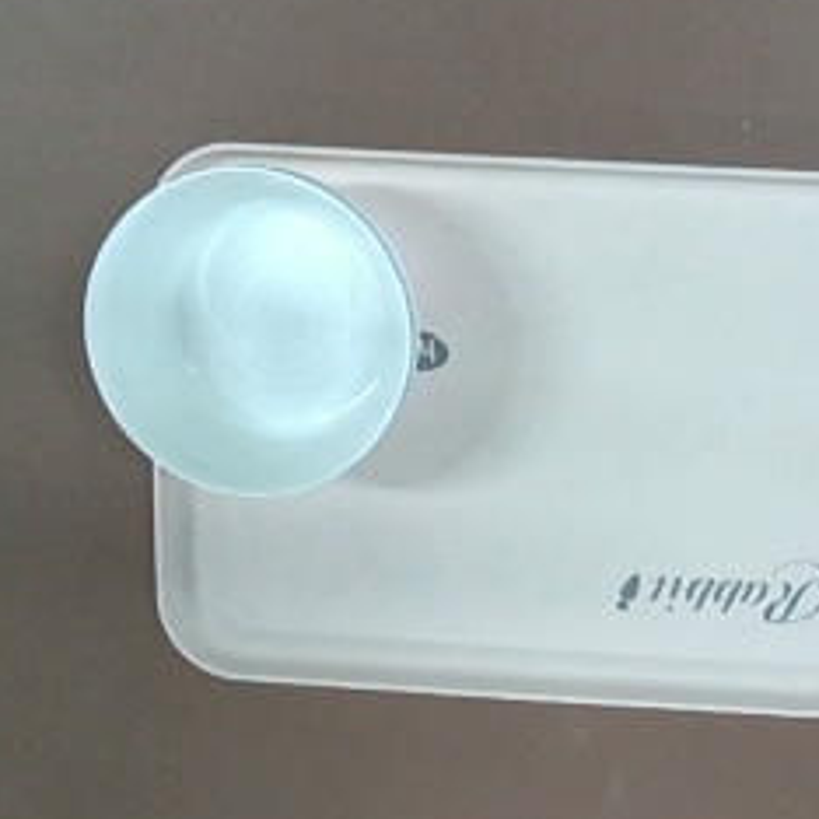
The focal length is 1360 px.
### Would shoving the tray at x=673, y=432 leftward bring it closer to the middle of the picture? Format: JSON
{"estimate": "yes"}

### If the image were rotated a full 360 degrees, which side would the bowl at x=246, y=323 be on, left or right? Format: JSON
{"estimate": "left"}

